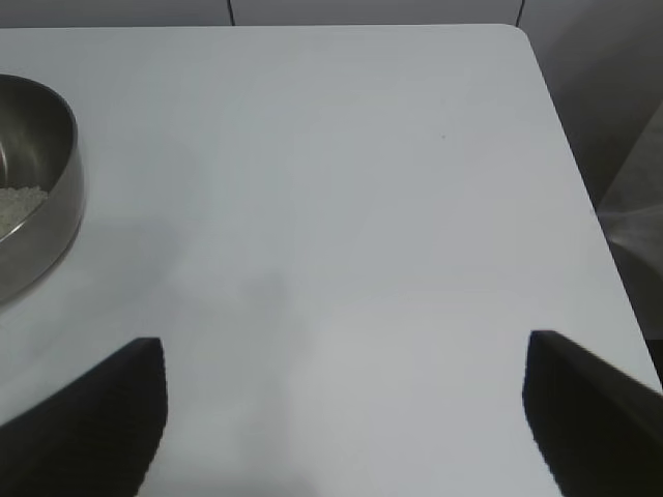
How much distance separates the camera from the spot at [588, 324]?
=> Looks like 14.4 in.
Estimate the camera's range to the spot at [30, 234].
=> It's roughly 12.1 in from the lens.
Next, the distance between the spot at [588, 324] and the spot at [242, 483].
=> The distance is about 9.7 in.
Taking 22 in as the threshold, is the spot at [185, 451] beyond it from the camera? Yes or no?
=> no
